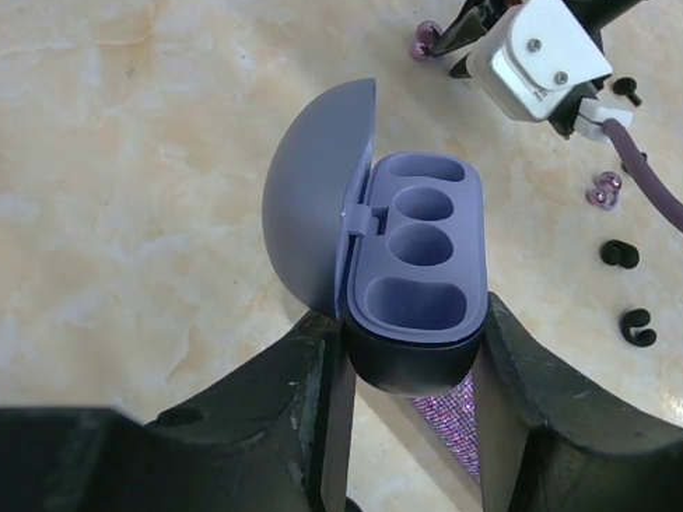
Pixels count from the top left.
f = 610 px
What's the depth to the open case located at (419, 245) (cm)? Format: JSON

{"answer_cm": 12.5}

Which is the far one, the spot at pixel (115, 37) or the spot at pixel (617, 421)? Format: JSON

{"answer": "spot at pixel (115, 37)"}

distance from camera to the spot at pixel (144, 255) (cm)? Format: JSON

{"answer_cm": 31.1}

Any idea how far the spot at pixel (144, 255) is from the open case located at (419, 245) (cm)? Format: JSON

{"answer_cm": 21.7}

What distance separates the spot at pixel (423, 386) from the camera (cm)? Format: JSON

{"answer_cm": 11.4}

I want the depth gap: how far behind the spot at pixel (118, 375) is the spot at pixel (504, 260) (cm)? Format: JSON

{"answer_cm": 9.5}

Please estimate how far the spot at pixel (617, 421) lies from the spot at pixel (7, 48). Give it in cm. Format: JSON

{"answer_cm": 34.6}

